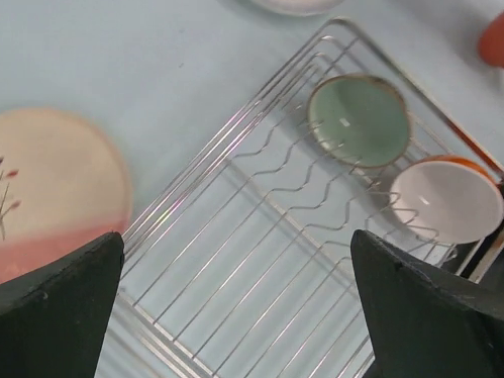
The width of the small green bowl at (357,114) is 0.118 m.
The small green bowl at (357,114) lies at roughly 0.432 m from the camera.
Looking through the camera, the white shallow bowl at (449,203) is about 0.458 m away.
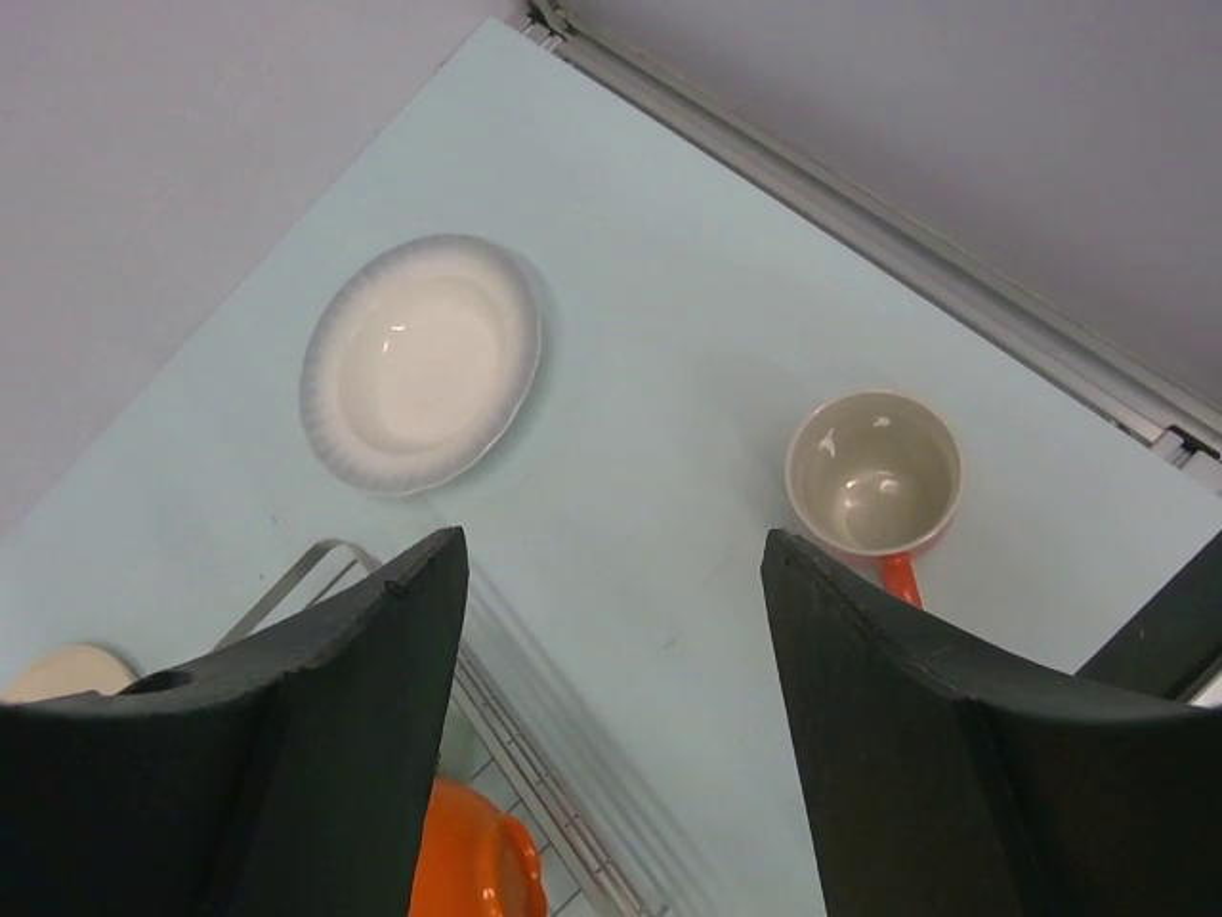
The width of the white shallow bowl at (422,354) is 0.204 m.
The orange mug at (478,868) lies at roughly 0.317 m from the camera.
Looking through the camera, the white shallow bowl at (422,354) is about 0.586 m away.
